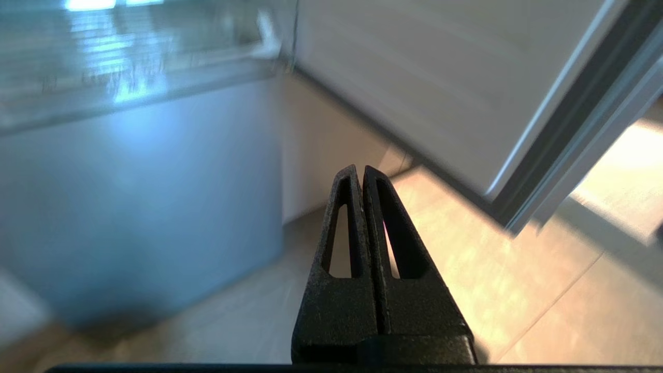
Please verify whether the lens is less than 300 mm from the point at (309, 75). Answer in JSON.
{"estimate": false}
What's the z-distance of the point at (417, 158) from the camera (mm)? Answer in JSON.
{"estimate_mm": 419}
Where along the depth axis is the point at (530, 206), counting from the camera (mm)? Answer in JSON.
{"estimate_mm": 337}
What's the distance to the point at (578, 355) from the camera position (mm)? Answer in JSON.
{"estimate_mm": 1147}
Would you say the point at (324, 82) sits under 300 mm away from the camera? Answer in JSON.
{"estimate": false}
For this image, determine the depth of the point at (325, 178). Report lengths in mm. Answer in JSON.
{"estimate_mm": 1189}
Could you estimate how far the point at (534, 85) is from the camera (mm)? Answer in JSON.
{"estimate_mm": 279}
